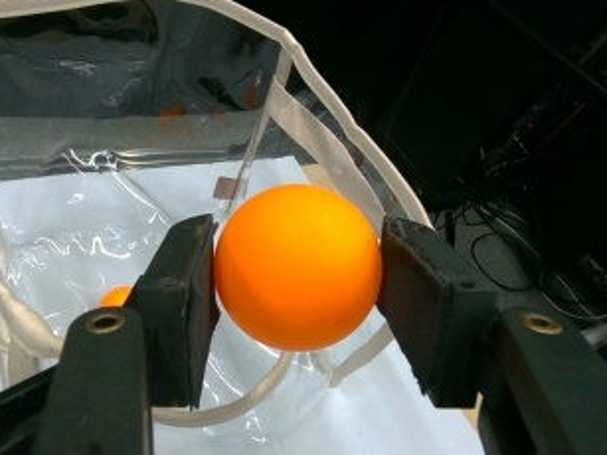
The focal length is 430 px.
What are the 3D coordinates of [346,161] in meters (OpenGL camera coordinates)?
(0.029, 0.045, -0.296)

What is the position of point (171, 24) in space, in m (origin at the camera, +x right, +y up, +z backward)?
(-0.095, 0.145, -0.296)

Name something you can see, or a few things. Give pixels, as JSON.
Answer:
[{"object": "orange ball", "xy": [299, 266]}]

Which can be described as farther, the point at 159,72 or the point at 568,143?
the point at 568,143

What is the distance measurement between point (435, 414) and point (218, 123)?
32.5 centimetres

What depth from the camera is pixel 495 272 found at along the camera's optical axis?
5.361 feet

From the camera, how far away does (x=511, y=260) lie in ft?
5.631

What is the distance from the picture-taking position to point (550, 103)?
169.7cm

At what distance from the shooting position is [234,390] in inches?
13.34

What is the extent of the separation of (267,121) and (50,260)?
21.7 centimetres

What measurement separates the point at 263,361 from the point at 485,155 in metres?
1.586

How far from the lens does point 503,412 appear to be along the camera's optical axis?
0.223 feet

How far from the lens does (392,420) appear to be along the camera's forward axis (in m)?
0.378

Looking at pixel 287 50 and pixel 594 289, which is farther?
pixel 594 289

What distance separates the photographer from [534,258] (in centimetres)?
173.3

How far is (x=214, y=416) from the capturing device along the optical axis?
0.127 m

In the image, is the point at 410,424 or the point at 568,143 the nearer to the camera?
the point at 410,424

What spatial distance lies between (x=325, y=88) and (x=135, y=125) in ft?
0.566
